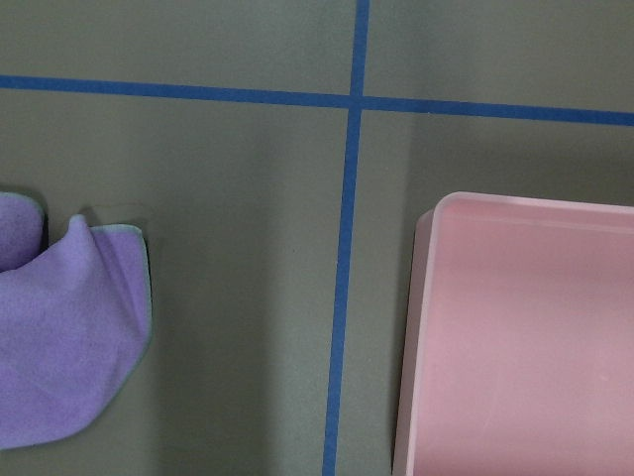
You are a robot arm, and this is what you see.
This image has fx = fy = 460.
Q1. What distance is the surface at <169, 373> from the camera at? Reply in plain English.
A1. The range from the camera to the surface at <169, 373> is 36.6cm.

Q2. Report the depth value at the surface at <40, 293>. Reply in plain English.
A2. The camera is separated from the surface at <40, 293> by 30.6cm.

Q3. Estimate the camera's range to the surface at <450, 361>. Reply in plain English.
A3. The camera sees the surface at <450, 361> at a depth of 35.4cm.

